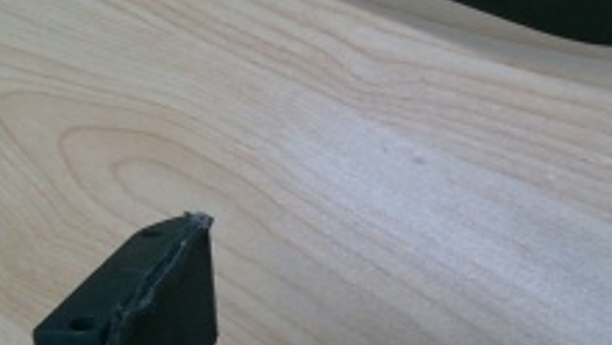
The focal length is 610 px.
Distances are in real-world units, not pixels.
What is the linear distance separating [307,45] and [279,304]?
0.08 metres

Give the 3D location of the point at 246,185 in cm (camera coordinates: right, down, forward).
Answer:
(-1.5, 0.3, 15.8)

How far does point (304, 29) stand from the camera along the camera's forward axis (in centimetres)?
18.5

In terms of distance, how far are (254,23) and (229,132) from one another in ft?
0.13

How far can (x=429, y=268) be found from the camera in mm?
135

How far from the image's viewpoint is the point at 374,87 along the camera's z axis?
167mm

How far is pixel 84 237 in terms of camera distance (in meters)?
0.16

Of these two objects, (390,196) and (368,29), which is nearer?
(390,196)

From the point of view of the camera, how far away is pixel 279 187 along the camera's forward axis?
15.6 centimetres

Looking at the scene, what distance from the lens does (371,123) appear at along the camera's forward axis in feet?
0.53

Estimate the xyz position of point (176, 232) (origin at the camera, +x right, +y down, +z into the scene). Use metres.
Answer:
(-0.018, 0.009, 0.089)

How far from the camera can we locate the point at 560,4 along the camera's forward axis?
0.15m

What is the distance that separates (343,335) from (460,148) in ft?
0.18

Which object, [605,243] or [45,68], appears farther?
[45,68]

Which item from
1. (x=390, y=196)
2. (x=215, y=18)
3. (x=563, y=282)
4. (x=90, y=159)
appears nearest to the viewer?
(x=563, y=282)

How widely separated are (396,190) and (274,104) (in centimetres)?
4.5

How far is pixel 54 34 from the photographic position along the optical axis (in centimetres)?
20.5

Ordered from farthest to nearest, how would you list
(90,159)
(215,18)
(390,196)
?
(215,18), (90,159), (390,196)

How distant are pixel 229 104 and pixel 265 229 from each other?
0.140ft

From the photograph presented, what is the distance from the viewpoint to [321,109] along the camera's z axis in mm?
166

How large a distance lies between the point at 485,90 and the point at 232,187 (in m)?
0.07

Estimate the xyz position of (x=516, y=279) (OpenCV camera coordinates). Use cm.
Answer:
(4.7, 2.4, 12.9)

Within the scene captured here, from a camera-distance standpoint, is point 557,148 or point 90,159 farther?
point 90,159
